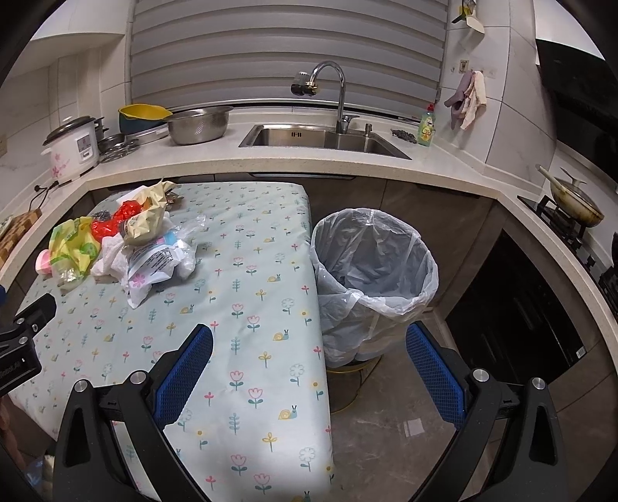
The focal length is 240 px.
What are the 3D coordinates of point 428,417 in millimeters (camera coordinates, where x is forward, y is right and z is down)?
(788, 519, 693)

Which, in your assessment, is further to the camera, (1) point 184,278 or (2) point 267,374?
(1) point 184,278

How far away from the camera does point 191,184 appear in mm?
599

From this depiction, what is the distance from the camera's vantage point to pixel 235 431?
0.617 ft

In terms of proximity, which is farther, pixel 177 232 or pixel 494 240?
pixel 494 240

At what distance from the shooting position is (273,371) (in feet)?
0.80

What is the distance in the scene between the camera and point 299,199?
548 mm

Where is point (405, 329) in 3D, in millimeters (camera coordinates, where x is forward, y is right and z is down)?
(409, 178, 130)

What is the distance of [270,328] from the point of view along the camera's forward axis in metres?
0.29

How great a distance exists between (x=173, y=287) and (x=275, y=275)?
16.0 centimetres

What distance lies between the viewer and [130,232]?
0.25 meters

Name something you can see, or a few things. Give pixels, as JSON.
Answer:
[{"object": "clear bag", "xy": [371, 278]}, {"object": "pan", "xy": [576, 200]}]

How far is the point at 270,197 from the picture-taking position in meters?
0.55

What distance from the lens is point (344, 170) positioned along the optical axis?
2.050 feet

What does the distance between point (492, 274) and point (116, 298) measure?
45.71 inches

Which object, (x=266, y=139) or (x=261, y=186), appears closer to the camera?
(x=261, y=186)

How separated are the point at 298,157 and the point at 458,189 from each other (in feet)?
1.77

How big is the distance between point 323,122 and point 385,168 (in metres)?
0.58
